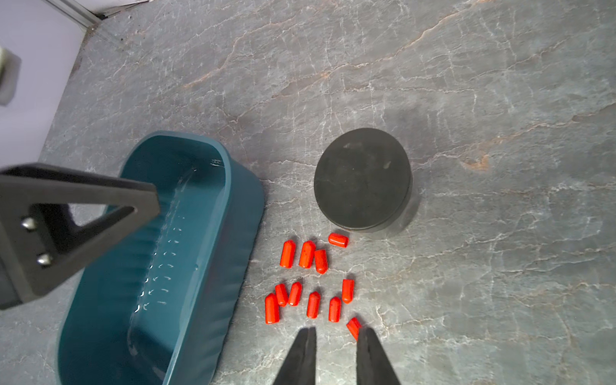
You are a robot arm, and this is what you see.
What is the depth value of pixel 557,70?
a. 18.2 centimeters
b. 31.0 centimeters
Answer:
a
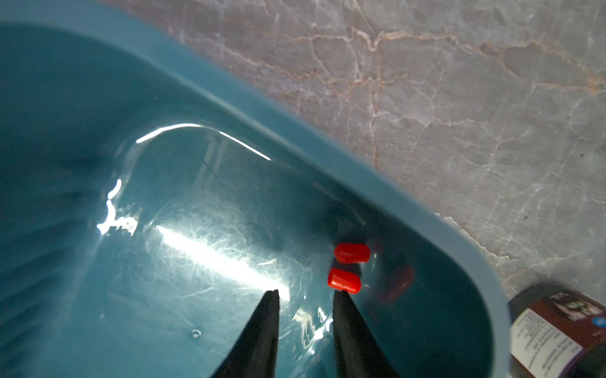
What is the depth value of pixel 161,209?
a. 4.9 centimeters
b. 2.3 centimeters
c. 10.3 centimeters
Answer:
c
